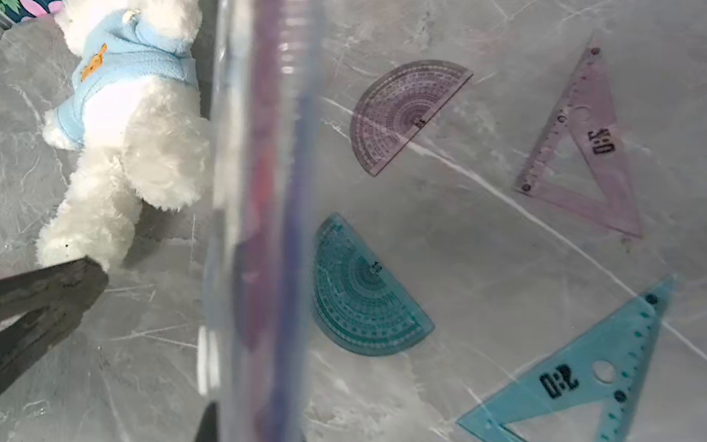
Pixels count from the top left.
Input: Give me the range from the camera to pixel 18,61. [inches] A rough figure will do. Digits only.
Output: 24
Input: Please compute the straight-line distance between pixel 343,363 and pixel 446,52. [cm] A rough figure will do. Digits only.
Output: 22
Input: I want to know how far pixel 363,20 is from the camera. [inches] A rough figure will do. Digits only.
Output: 17
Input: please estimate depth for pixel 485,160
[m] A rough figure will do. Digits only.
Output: 0.35
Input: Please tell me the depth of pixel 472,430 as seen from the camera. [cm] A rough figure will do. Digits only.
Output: 31
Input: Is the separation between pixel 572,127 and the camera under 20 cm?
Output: no
